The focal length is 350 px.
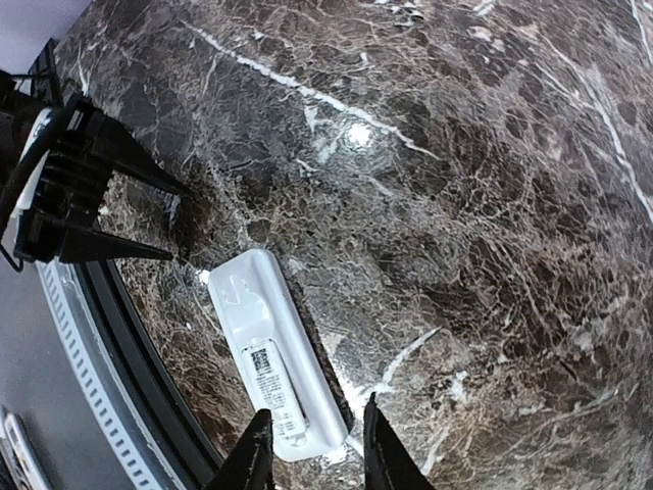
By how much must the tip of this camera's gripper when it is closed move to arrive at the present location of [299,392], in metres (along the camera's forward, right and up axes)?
(0.090, -0.010, -0.030)

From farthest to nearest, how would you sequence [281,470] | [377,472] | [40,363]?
[40,363] → [281,470] → [377,472]

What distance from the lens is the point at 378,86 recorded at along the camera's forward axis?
8.12 inches

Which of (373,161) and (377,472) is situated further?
(373,161)

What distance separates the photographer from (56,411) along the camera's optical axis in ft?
0.960

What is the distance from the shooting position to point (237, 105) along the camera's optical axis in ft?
0.789

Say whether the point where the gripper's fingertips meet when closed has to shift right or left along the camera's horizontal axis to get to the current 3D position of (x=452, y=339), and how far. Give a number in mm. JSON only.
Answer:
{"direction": "right", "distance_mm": 75}

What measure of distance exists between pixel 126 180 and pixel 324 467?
27.8 cm

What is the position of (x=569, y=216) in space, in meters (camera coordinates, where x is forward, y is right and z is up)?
(0.162, 0.143, 0.016)

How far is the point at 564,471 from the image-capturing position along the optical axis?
145mm

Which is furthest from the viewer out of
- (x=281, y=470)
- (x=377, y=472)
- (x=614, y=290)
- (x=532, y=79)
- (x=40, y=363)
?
(x=40, y=363)

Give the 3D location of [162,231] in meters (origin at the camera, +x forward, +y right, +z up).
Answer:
(0.253, -0.120, 0.011)

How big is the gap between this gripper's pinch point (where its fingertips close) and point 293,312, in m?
0.107

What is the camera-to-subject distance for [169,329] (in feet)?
0.798

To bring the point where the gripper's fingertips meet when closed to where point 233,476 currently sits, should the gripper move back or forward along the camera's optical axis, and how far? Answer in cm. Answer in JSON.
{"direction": "back", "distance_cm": 3.4}

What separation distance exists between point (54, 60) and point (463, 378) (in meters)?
0.633

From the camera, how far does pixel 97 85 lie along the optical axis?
0.314 metres

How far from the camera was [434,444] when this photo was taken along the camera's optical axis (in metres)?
0.175

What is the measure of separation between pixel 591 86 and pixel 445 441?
23.8 centimetres

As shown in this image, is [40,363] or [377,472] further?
[40,363]

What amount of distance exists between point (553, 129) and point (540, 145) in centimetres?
1.5

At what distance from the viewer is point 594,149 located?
0.518ft

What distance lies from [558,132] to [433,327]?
13.9 cm

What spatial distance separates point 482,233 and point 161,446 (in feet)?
0.941

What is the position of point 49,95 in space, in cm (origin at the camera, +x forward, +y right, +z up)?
(34.3, -35.9, 20.2)

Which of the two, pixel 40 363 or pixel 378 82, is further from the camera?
pixel 40 363

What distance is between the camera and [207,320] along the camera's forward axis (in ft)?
0.762
